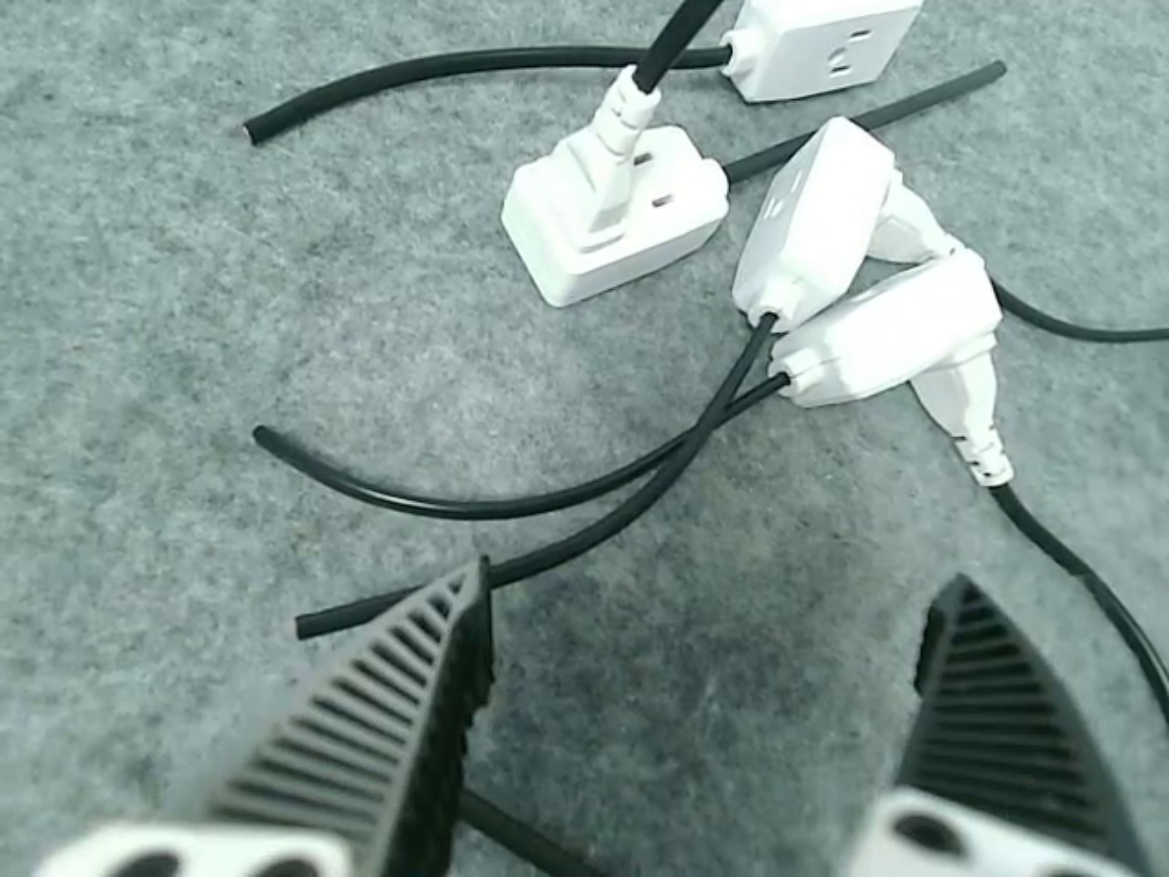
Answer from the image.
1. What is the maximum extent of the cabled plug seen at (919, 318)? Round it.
6 centimeters
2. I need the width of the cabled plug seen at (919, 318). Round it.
2 centimeters
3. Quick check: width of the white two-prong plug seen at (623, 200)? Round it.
5 centimeters
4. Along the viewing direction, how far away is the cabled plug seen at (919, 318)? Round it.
19 centimeters
